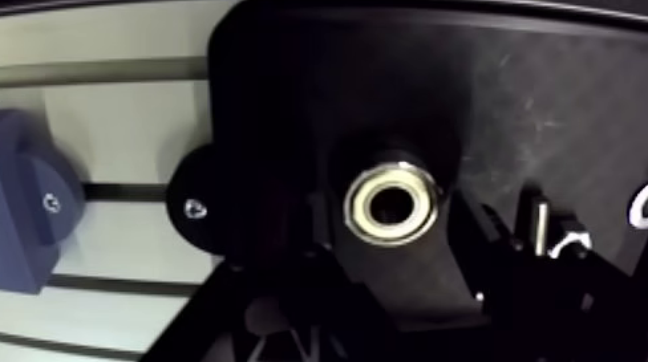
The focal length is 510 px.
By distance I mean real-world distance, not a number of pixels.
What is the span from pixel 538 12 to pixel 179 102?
12.7cm

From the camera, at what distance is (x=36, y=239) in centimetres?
18.4

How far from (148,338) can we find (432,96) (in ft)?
0.572

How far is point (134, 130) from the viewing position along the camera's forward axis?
0.585 feet

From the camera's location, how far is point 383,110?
0.173 metres

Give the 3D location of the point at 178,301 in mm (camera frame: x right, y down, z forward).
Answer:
(-65, 55, 220)

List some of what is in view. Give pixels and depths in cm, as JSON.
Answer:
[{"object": "bearing", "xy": [391, 200], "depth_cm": 17.9}, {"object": "black tray", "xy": [565, 78], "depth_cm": 16.8}]

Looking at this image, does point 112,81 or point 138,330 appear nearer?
point 112,81

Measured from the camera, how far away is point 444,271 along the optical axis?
209mm

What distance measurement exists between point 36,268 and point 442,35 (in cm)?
18.1

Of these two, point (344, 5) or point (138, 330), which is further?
point (138, 330)

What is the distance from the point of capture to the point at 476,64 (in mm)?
165

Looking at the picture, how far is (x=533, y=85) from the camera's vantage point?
16.9 cm

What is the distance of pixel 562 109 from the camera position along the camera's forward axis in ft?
0.569

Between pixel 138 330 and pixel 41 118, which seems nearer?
pixel 41 118

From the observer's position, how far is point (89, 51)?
0.162 m

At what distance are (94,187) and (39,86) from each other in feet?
0.160

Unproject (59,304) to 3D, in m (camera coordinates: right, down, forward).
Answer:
(-0.130, 0.062, 0.222)
